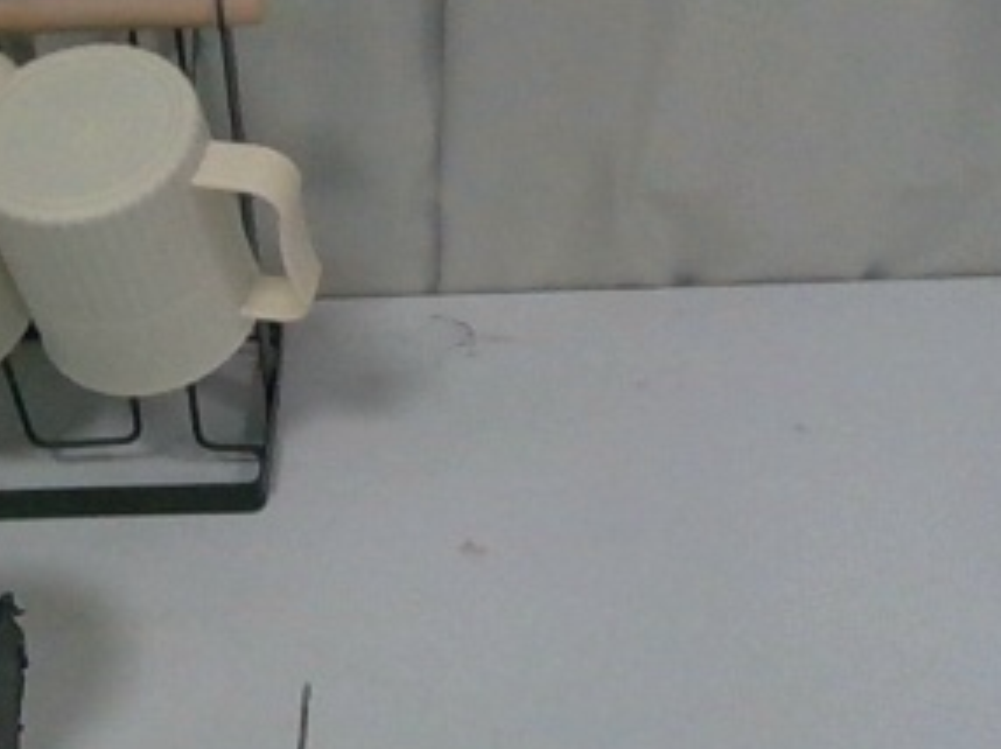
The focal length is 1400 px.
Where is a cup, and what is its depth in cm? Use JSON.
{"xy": [106, 187], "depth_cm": 41.1}
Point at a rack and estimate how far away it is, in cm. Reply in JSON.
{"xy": [222, 477], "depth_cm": 52.2}
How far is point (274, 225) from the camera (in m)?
0.579
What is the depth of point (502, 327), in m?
0.614
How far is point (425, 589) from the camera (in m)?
0.474
